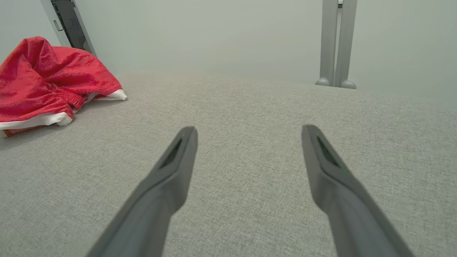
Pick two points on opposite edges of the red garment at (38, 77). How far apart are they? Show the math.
Actual size ≈ 13.7 cm
Edge pixels: (35, 37), (43, 124)
Size in the image = √((43 - 35)² + (124 - 37)²) = 87 px
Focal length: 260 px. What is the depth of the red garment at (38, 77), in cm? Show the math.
Distance from the camera = focal length × actual size / size in the image = 260 × 13.7 / 87 = 40.9 cm
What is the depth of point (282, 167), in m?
0.26
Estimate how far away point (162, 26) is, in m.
0.90
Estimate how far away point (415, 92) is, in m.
0.64
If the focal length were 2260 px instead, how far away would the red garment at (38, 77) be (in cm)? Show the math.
Distance from the camera = focal length × actual size / size in the image = 2260 × 13.7 / 87 = 355.9 cm
